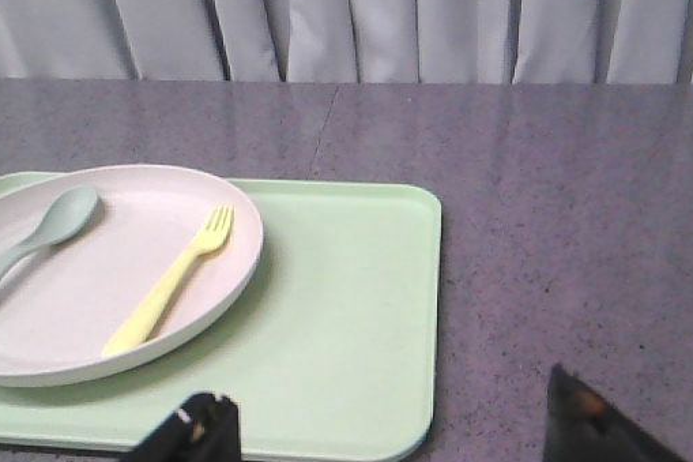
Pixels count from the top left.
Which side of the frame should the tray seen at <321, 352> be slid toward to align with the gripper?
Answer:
Right.
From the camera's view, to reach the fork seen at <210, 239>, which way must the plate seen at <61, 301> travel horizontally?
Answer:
Right.
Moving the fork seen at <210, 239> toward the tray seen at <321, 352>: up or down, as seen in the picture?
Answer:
Down.
